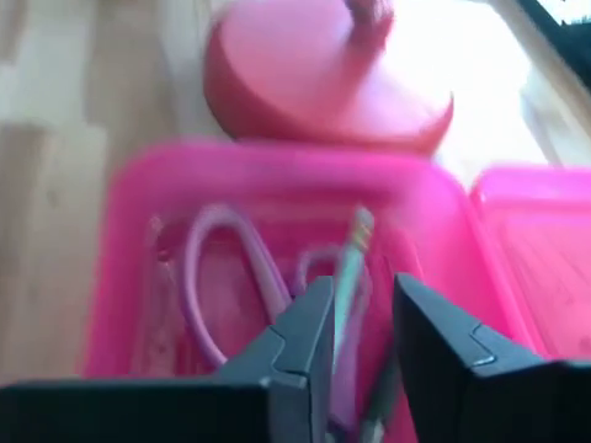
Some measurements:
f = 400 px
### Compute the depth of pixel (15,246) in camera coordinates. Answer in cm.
15.2

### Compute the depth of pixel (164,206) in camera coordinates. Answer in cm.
16.5

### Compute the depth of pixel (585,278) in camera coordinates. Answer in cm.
19.6

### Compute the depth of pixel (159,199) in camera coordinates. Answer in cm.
16.3

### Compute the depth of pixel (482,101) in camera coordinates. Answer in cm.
27.3

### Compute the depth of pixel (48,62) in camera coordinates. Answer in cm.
20.8

